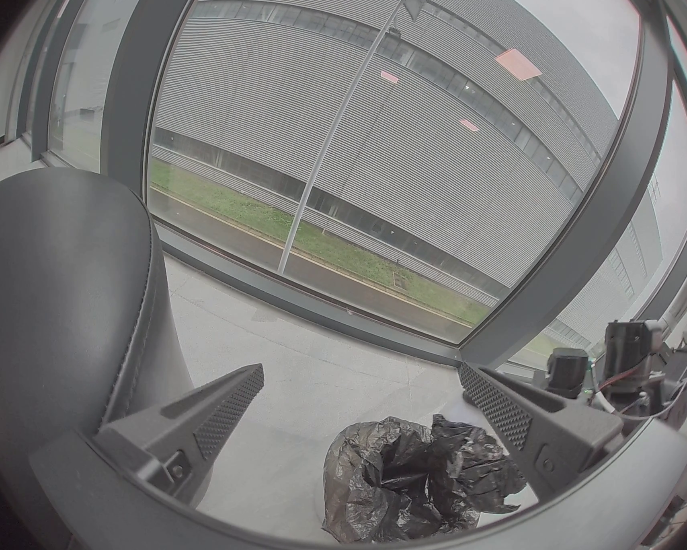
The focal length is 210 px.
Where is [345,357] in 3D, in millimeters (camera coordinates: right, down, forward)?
(5, 247, 605)

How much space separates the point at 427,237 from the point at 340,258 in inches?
10.18

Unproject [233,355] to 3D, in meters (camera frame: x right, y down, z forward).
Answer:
(-0.275, 0.200, 0.475)

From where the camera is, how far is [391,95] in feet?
1.236

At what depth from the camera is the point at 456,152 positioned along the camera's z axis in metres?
0.423

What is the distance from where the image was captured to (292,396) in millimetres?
463

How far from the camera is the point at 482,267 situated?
1.904 ft

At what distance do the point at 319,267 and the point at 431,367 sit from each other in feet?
1.755

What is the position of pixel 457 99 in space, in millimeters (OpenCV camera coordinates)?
(264, -416, 353)

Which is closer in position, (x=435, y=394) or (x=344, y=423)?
(x=344, y=423)

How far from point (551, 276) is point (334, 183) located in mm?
721

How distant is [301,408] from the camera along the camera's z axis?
451mm

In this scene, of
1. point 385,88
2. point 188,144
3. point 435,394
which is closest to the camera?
point 385,88

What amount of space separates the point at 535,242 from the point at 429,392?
0.606 metres

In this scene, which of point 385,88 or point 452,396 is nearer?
point 385,88

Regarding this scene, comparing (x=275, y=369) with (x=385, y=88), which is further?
(x=275, y=369)

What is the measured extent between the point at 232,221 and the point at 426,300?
2.219 ft

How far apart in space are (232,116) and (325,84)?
257 millimetres

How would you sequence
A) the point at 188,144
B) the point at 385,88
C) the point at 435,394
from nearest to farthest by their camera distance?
the point at 385,88
the point at 188,144
the point at 435,394

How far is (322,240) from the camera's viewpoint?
59.8 centimetres

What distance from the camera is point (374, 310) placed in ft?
2.341

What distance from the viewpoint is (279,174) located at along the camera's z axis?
0.507 metres

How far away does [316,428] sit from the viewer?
0.427 metres
